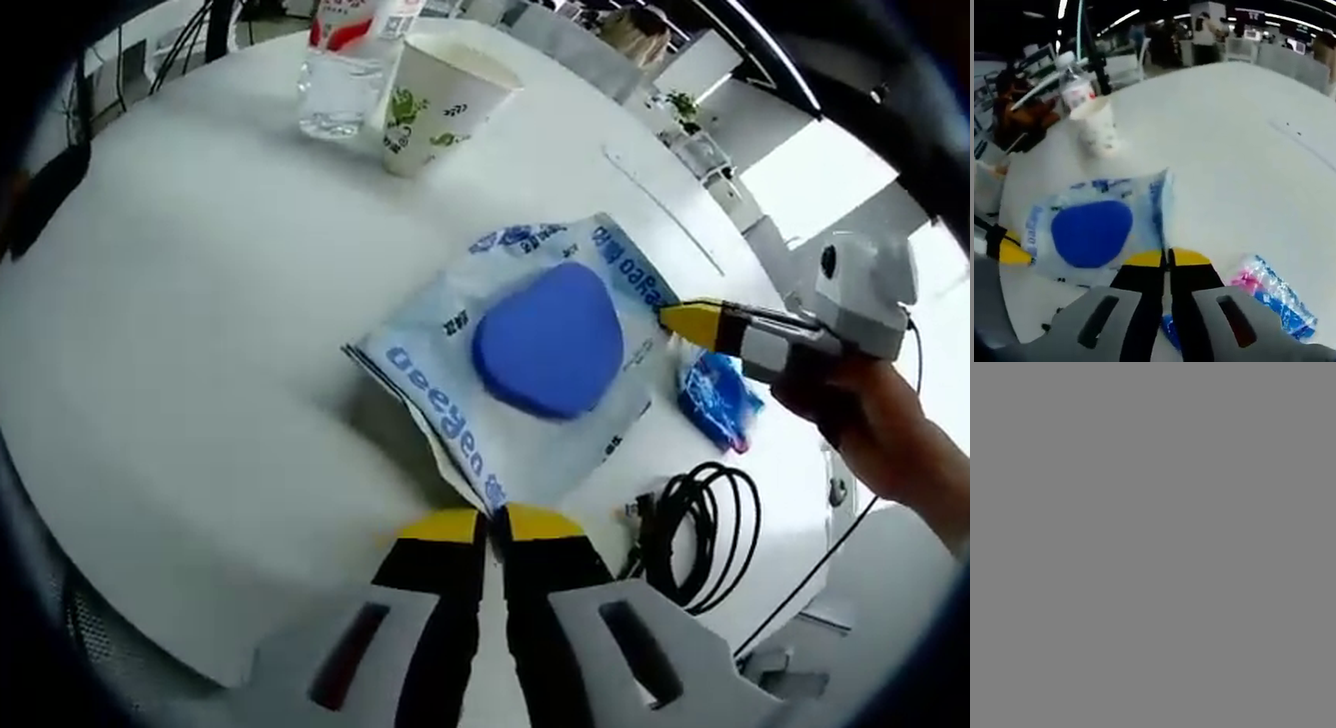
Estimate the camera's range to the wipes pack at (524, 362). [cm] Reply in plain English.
Looks like 14.9 centimeters.
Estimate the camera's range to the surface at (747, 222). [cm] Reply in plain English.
Looks like 246.8 centimeters.
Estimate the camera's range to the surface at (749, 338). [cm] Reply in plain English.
Looks like 14.8 centimeters.
